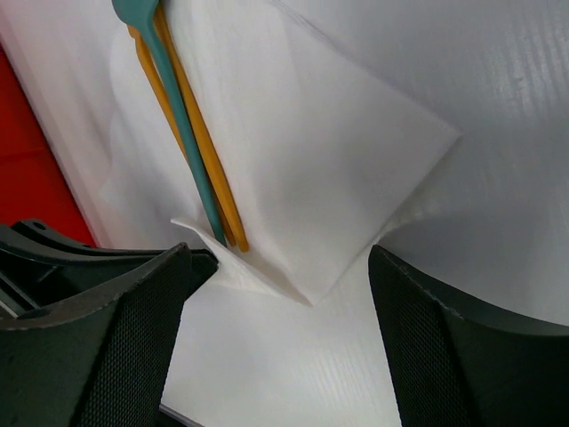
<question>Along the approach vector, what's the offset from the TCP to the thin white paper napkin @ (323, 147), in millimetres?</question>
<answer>About 35 millimetres</answer>
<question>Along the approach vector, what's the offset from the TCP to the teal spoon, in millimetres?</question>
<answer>About 109 millimetres</answer>
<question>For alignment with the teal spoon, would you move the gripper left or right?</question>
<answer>Left</answer>
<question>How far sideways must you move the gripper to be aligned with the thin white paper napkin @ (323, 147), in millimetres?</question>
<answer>18 millimetres right</answer>
